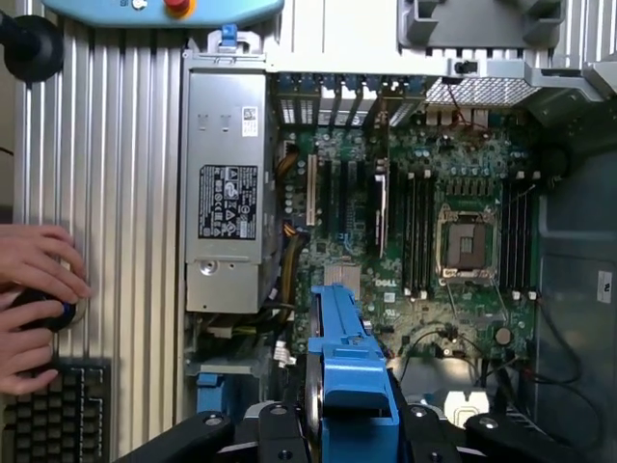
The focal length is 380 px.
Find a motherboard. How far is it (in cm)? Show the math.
Location: (416, 214)
Edges: (411, 124), (411, 345)
Size in pixels = 345 − 124 = 221 px
True size ≈ 27.9 cm
Distance from the camera = focal length × true size / size in pixels = 380 × 27.9 / 221 = 48.0 cm
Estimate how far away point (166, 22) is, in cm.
45.3
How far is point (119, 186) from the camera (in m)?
0.505
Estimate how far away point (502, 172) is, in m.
0.476
